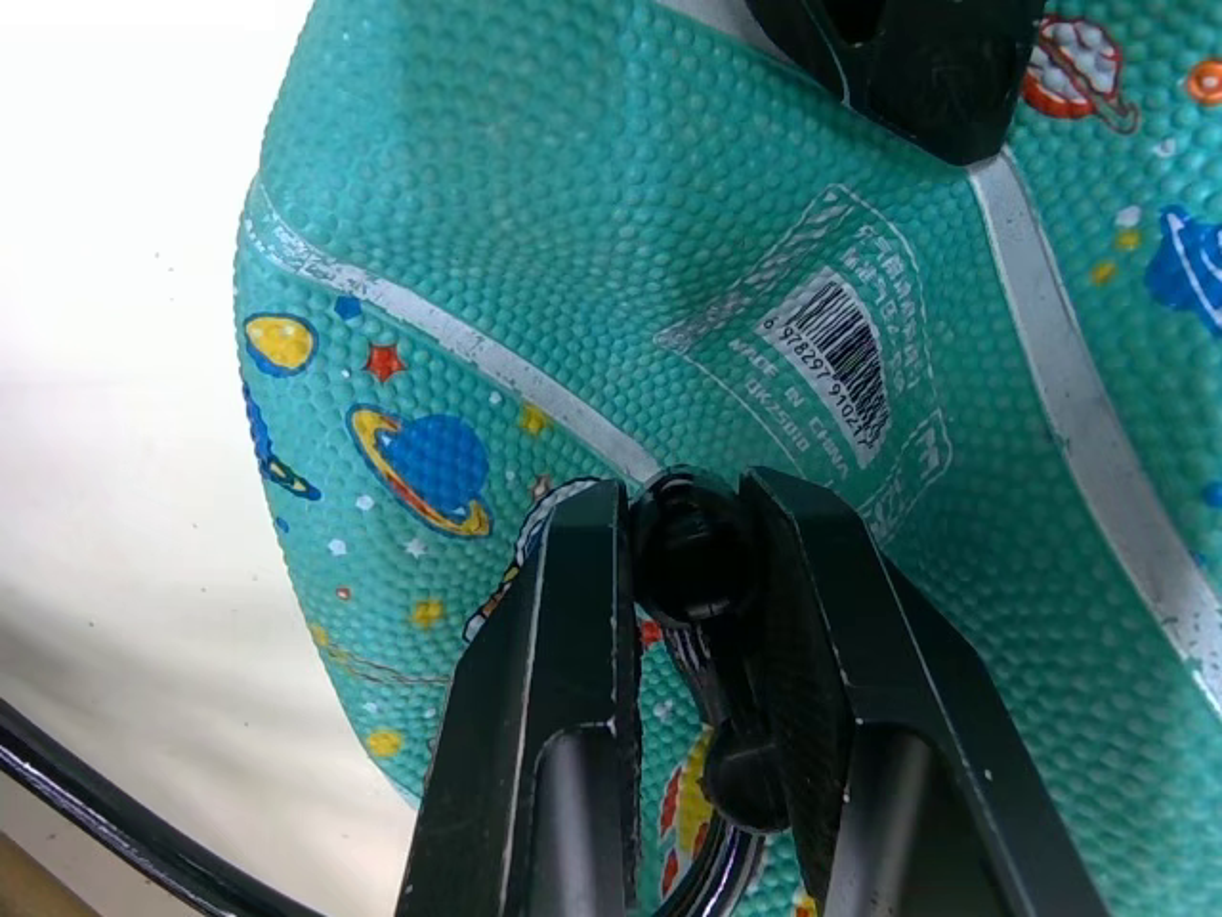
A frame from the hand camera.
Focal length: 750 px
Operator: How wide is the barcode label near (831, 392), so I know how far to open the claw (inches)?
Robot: 0.4 inches
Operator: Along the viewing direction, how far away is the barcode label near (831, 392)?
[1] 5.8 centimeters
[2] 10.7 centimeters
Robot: 2
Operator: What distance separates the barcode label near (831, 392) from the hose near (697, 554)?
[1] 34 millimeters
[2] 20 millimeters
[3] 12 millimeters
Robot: 1
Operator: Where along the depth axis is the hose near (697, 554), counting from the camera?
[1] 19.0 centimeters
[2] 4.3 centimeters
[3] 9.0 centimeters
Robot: 3
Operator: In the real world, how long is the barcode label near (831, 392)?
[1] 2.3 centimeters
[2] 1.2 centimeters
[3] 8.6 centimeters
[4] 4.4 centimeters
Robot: 1
